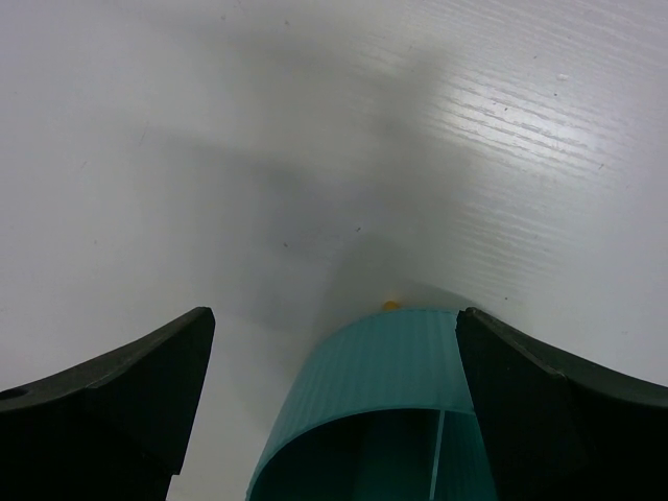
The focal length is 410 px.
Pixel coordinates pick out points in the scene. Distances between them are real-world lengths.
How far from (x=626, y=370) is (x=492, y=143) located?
145 mm

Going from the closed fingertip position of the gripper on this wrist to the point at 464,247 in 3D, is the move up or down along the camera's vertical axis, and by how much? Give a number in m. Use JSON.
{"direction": "up", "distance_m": 0.026}

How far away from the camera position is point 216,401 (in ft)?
0.88

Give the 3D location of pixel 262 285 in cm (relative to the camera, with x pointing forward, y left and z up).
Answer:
(23.5, 4.5, -1.7)

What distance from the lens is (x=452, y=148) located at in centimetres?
19.4

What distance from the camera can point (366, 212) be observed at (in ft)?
0.69

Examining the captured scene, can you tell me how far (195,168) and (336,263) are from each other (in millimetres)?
90

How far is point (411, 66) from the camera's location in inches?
7.26

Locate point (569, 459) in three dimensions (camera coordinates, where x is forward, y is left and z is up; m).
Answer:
(0.078, -0.044, -0.039)

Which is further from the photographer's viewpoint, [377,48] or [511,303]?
[511,303]

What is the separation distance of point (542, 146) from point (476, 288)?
0.251 ft

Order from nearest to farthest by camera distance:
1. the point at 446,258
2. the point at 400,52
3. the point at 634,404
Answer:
the point at 634,404 → the point at 400,52 → the point at 446,258

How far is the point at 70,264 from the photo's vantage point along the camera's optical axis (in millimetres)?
250

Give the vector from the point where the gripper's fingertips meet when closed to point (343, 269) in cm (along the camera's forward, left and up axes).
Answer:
(7.5, -0.4, 1.4)

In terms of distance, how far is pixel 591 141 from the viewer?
0.18 meters

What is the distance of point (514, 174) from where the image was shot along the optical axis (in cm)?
19.4

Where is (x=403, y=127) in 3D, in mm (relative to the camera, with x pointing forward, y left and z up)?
(194, -29, 61)

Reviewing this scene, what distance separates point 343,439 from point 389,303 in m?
0.08

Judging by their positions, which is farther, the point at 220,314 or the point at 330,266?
the point at 220,314

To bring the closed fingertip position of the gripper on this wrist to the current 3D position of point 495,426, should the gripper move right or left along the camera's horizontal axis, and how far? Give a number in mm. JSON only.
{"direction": "right", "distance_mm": 46}

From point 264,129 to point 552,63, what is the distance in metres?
0.13

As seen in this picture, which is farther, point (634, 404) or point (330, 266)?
point (330, 266)

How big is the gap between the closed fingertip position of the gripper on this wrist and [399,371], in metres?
0.03

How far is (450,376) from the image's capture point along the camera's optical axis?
14.8cm

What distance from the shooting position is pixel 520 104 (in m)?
0.18

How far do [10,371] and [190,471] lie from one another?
0.15 meters

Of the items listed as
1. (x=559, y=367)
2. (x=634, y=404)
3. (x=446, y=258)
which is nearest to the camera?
(x=634, y=404)
